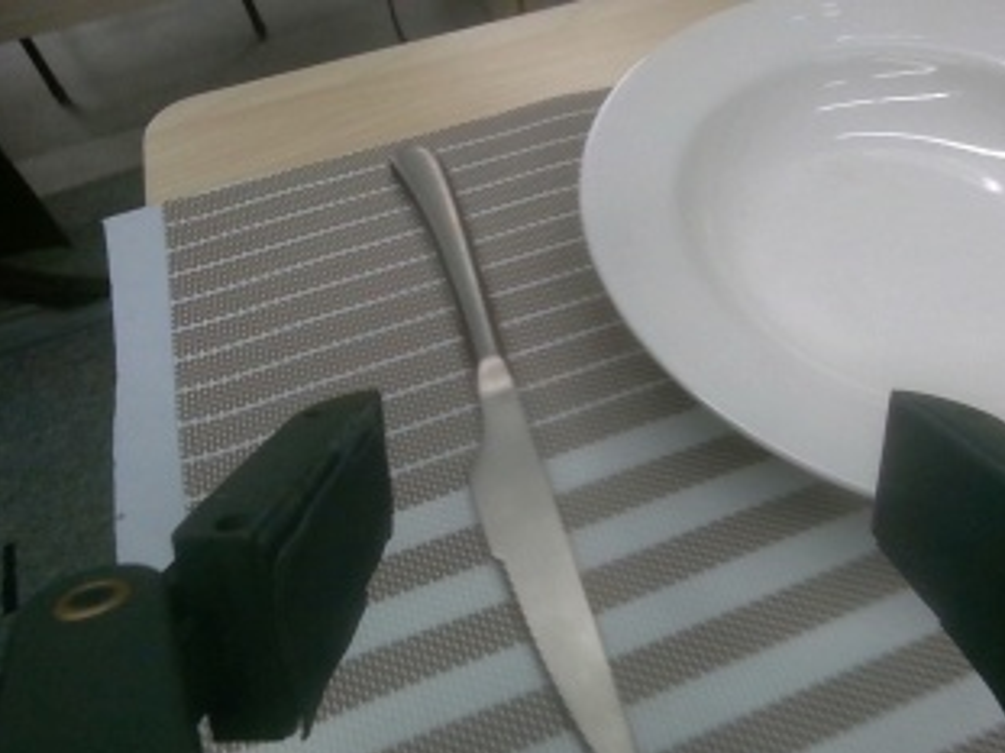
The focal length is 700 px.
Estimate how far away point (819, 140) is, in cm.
25.2
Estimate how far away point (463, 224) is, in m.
0.246
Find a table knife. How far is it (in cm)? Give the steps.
Pixel: (518, 486)
Edge pixels: (469, 478), (537, 456)
Span in the image = sqrt((537 - 469)^2 + (478 - 456)^2) = 71 px
True span: about 2.0 cm
Distance from the camera = focal length * true span / span in the image = 700 * 2.0 / 71 = 19.7 cm
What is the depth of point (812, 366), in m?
0.189
